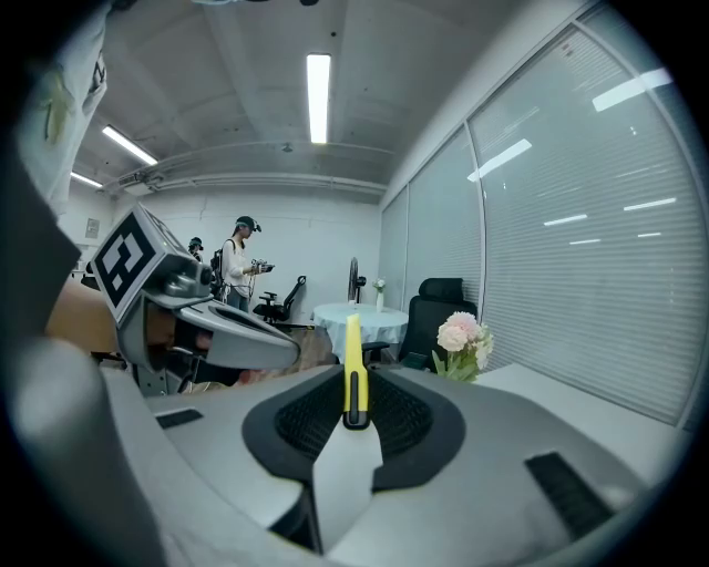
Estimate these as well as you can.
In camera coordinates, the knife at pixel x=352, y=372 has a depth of 4.3 in.
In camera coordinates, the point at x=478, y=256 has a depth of 36.5 in.
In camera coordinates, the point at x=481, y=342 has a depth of 9.3 in.
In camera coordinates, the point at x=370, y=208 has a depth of 128.3 in.
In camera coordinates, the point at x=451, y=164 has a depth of 44.5 in.
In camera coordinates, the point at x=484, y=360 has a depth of 9.5 in.
